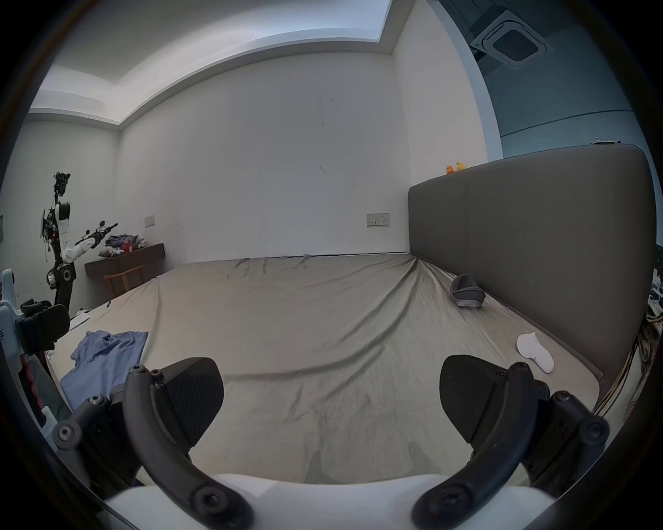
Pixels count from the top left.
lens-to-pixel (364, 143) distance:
1.28 m
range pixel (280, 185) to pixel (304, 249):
0.53 m
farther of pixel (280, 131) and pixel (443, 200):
pixel (280, 131)
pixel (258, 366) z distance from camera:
0.38 m
